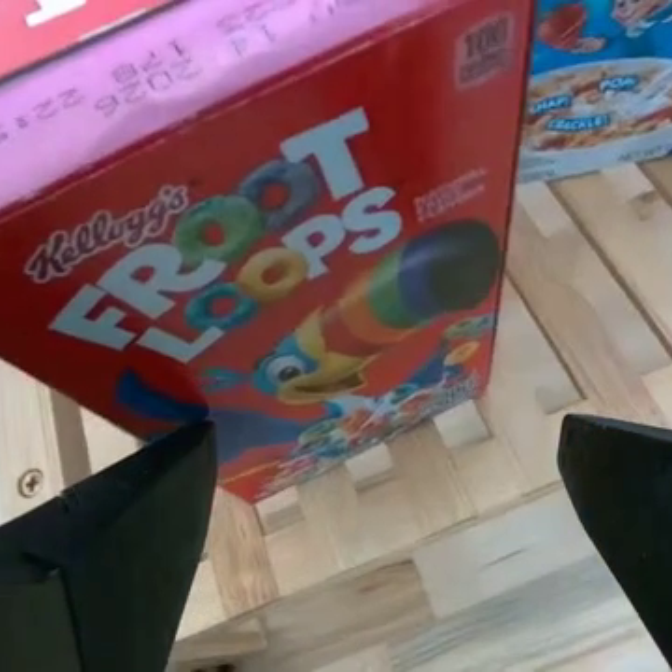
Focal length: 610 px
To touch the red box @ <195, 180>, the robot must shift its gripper 1.0in to the left, 1.9in up and 1.2in back.
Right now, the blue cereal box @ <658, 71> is 4.8in from the gripper tips.
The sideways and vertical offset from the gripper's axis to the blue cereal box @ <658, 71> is 2.9in to the right and 2.7in up.
